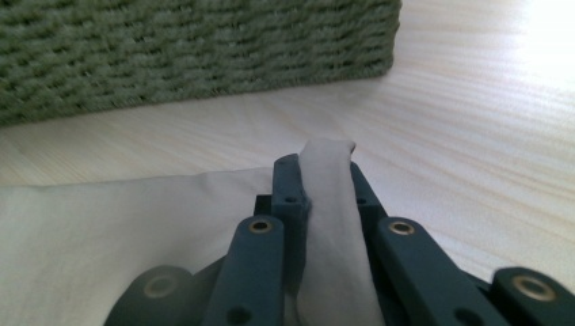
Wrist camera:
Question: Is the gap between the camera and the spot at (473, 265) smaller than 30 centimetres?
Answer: yes

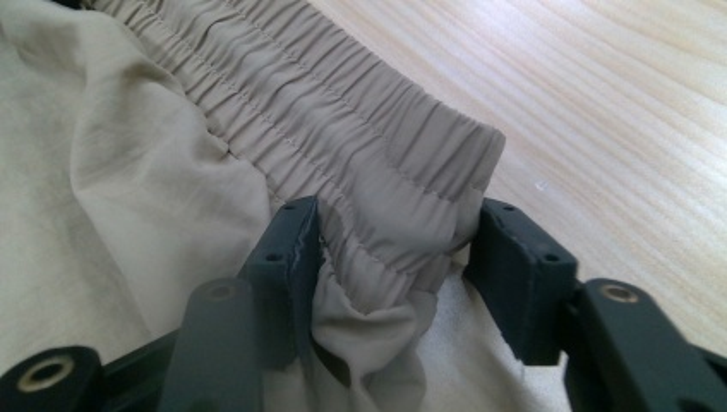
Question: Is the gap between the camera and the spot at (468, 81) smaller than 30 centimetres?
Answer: yes

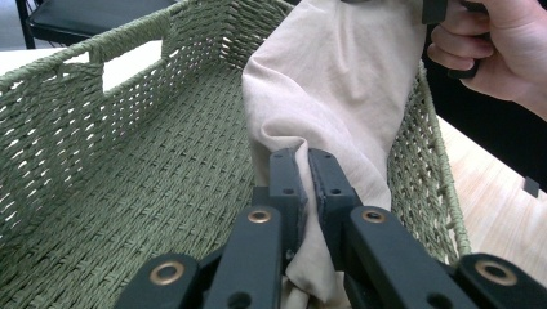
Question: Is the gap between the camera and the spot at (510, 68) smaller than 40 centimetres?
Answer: yes

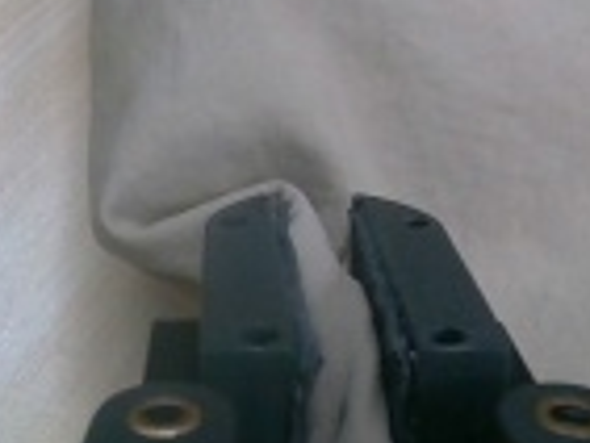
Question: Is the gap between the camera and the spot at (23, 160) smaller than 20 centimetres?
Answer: yes

